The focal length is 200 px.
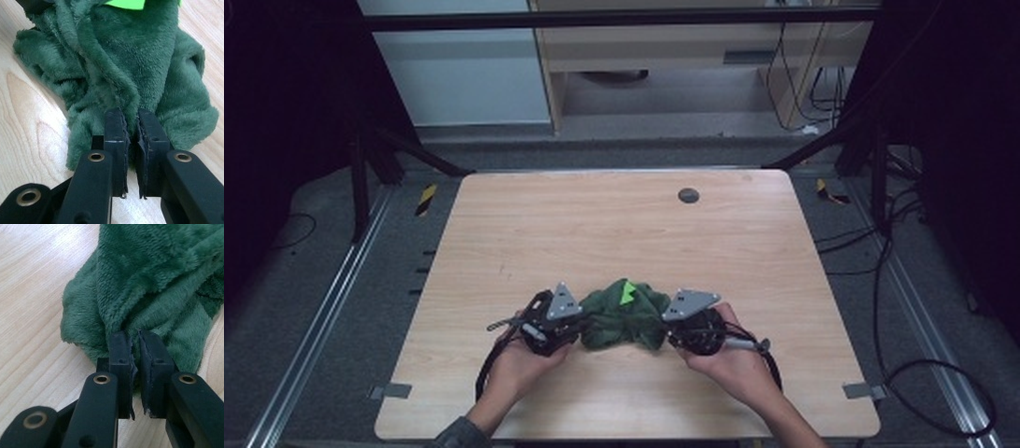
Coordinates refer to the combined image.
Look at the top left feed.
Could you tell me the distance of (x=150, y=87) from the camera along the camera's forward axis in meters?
0.113

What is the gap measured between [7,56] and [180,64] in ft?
0.495

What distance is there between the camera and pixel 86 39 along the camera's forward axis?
0.395 feet

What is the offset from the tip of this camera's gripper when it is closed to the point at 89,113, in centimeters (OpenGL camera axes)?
(-2.3, 0.5, -2.0)

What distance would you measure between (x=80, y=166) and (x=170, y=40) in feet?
0.284

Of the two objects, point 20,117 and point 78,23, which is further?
point 20,117

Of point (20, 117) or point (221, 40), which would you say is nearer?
point (20, 117)

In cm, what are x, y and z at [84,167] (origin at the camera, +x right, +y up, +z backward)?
(-0.9, -1.8, -6.5)

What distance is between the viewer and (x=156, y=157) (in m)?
0.077

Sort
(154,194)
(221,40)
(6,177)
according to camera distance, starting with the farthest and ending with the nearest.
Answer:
(221,40), (6,177), (154,194)

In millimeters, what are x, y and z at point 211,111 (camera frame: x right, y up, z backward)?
(59, 0, -120)

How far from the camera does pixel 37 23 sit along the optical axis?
0.530 ft

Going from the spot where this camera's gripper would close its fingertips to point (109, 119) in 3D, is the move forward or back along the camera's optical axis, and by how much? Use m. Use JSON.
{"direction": "back", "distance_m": 0.017}

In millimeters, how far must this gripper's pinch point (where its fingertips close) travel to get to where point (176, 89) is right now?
39

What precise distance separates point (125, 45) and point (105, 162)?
72 millimetres

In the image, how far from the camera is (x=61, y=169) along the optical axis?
0.467 ft

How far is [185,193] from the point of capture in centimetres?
5.5

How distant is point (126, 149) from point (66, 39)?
0.096 metres

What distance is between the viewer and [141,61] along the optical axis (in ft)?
0.368

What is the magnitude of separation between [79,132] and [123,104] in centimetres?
3.3

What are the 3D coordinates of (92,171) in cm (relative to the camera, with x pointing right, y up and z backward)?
(-0.6, -1.9, -6.3)

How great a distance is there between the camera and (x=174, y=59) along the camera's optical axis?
0.404 ft

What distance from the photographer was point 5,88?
167mm

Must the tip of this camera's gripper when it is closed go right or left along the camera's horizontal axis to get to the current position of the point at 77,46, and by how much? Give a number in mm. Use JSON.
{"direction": "left", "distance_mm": 31}

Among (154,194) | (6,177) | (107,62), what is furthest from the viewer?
(6,177)

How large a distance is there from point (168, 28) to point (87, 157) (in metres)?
0.086

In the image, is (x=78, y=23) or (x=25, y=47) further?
(x=25, y=47)
